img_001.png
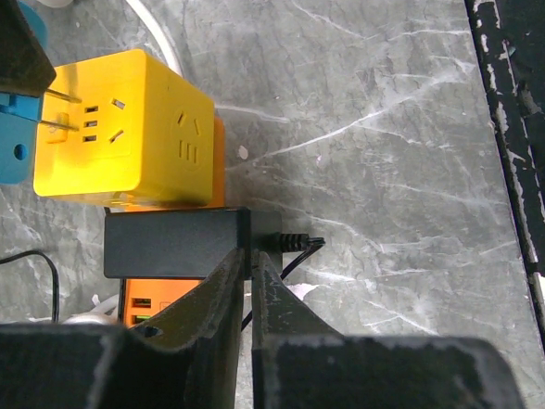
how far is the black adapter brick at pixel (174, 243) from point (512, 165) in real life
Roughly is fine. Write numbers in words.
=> Sixteen centimetres
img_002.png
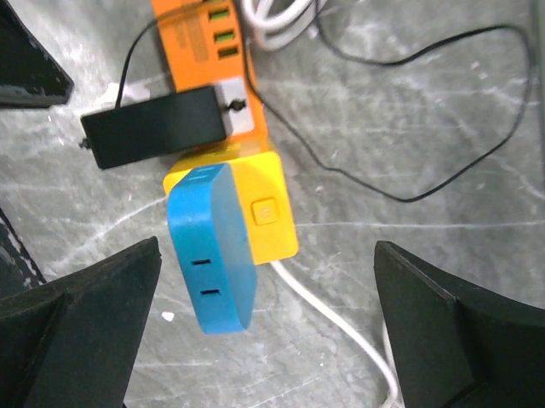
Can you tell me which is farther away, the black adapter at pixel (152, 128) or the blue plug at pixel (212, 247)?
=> The black adapter
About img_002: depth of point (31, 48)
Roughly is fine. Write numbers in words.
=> Fourteen centimetres
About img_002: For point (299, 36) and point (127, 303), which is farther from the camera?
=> Point (299, 36)
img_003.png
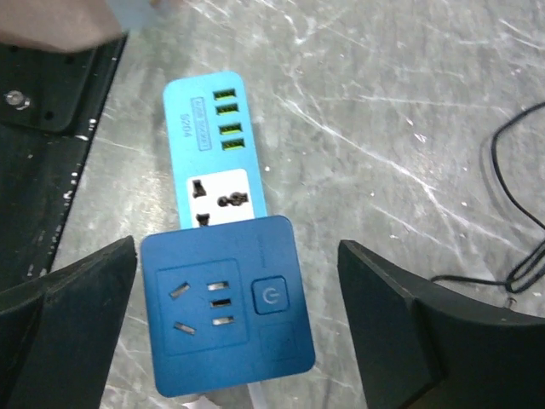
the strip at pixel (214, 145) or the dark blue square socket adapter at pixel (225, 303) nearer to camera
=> The dark blue square socket adapter
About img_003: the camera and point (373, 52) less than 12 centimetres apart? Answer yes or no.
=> No
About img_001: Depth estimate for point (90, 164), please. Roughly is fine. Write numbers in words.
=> Sixteen centimetres
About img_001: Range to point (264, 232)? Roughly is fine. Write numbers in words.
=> Eighteen centimetres
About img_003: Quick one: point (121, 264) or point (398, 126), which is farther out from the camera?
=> Point (398, 126)
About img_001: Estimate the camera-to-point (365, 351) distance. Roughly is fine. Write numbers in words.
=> Three centimetres
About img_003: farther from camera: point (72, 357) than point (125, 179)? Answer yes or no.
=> No
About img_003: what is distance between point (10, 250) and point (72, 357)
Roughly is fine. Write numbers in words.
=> Seventeen centimetres
